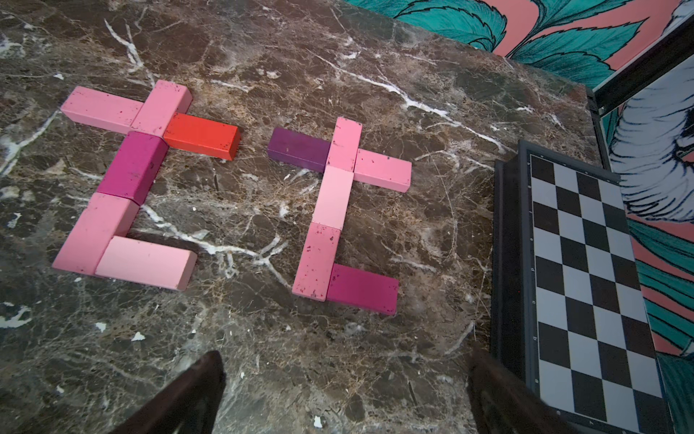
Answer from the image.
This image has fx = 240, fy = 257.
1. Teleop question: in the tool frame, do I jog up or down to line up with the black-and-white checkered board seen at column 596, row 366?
down
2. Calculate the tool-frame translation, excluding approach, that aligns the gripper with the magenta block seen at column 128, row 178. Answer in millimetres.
186 left; 27 up
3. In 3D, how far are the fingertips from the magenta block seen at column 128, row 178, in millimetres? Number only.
232
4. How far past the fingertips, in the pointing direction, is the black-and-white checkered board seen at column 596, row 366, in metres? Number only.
0.068
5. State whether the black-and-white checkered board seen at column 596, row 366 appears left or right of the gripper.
right
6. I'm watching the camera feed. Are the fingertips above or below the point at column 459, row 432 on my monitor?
above
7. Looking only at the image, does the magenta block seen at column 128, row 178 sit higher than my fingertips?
yes
